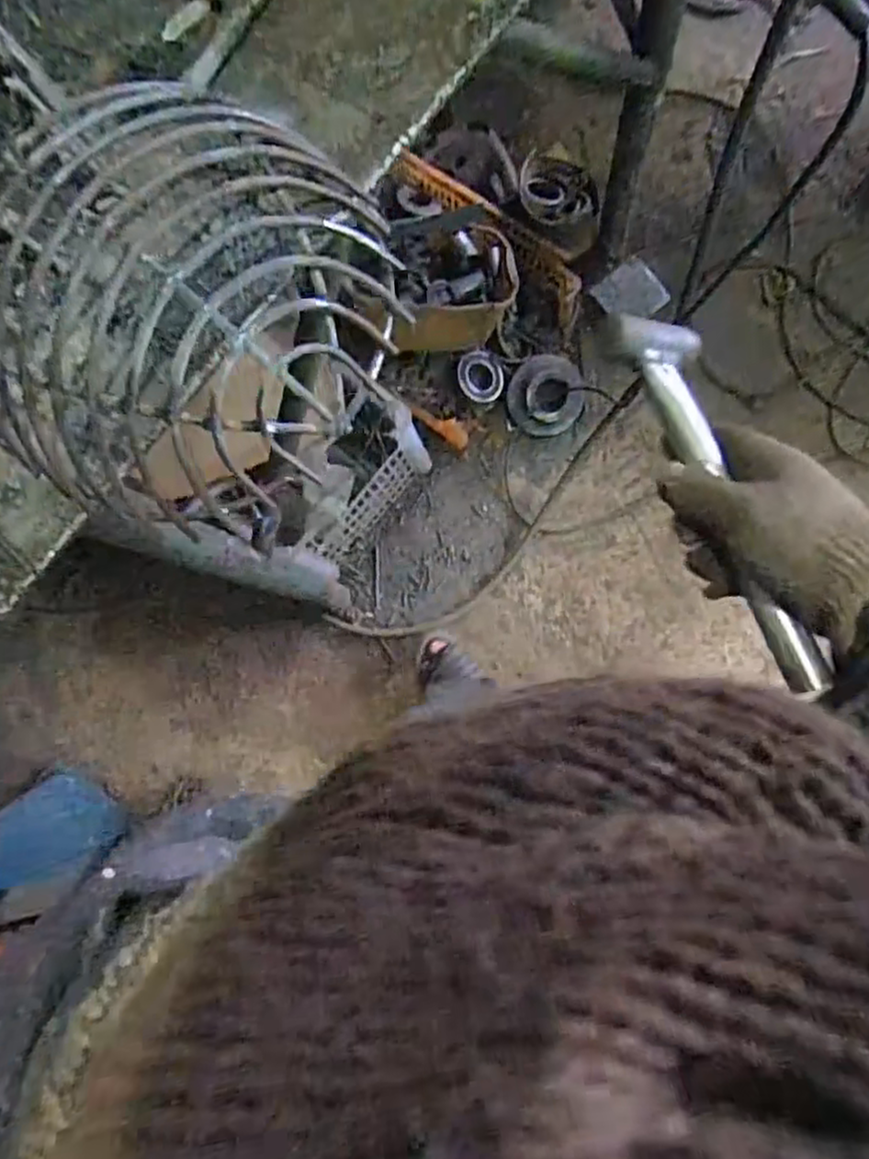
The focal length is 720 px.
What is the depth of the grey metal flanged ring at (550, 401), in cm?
126.3
